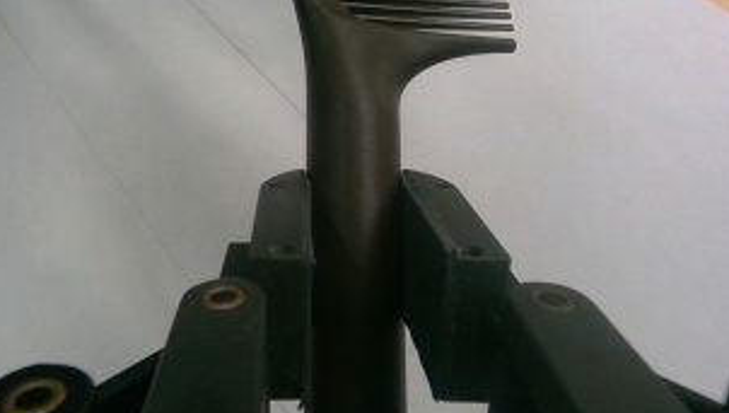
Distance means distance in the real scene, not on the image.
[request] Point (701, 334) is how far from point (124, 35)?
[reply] ~12.0 in
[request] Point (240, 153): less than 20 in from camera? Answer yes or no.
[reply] yes
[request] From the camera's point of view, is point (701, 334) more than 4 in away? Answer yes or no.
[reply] yes
